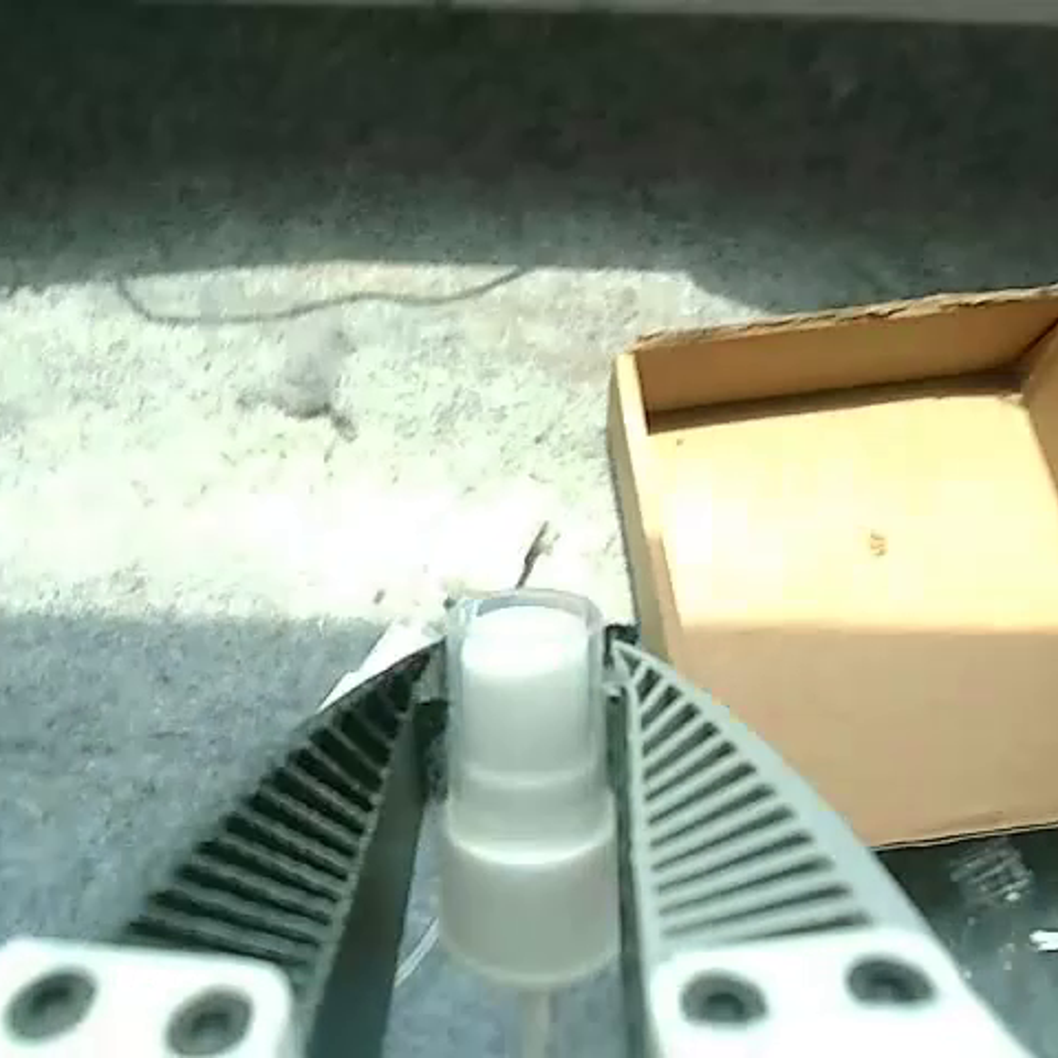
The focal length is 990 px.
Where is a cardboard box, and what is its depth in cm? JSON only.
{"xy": [904, 523], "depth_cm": 32.9}
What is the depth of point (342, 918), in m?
0.087
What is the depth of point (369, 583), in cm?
32.3
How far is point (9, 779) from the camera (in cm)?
30.2
